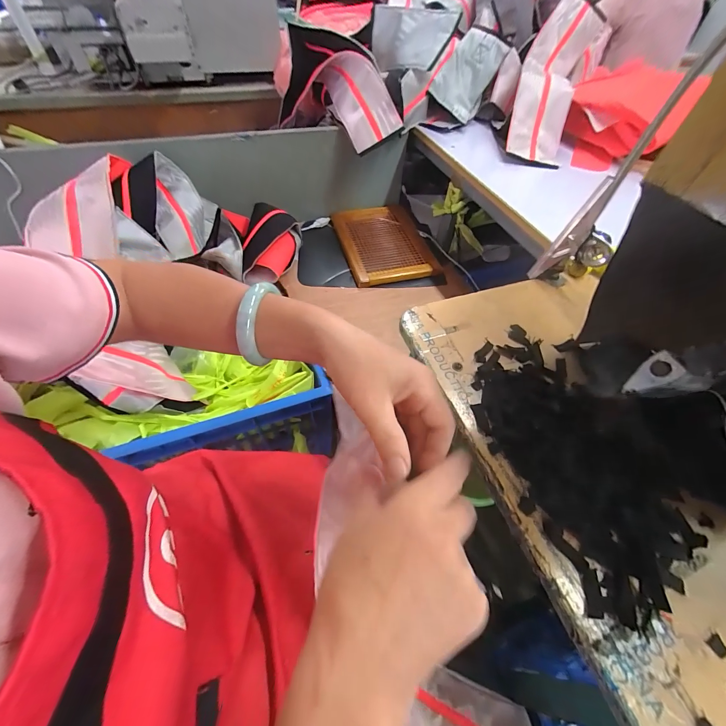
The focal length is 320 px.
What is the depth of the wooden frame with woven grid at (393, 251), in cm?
91.4
